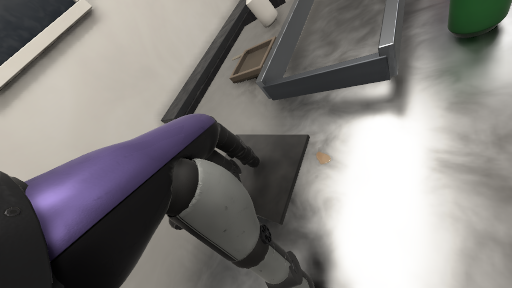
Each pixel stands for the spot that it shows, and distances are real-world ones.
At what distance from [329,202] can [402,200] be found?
0.08m

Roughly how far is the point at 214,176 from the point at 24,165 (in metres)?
0.78

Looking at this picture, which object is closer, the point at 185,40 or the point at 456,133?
the point at 456,133

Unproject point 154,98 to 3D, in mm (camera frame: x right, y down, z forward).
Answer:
(-444, -199, 816)

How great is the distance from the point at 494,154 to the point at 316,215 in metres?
0.20

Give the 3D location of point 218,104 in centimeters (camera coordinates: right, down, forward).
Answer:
(-12.9, -13.6, 64.0)

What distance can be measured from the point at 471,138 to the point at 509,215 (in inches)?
3.27

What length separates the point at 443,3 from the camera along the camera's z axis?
0.32 meters

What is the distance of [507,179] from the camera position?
178 millimetres

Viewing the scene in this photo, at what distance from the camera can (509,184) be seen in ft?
0.58

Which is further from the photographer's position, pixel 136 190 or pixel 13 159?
pixel 13 159

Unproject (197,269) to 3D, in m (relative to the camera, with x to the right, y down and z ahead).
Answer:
(-0.105, 0.225, 0.335)

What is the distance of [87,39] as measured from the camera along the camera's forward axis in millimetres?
652

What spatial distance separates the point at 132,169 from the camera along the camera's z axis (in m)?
0.09

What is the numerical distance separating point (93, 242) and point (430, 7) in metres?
0.54

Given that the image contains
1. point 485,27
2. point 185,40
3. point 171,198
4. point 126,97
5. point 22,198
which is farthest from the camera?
point 185,40

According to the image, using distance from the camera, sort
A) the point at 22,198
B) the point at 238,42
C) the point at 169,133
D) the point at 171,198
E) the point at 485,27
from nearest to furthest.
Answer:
the point at 22,198, the point at 171,198, the point at 169,133, the point at 485,27, the point at 238,42

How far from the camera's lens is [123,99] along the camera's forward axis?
732 millimetres

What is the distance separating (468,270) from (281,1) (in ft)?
5.08

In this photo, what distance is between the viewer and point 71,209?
6.9 centimetres

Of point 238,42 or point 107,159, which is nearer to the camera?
point 107,159

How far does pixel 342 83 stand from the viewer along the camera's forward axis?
0.32 m

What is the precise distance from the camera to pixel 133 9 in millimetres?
753
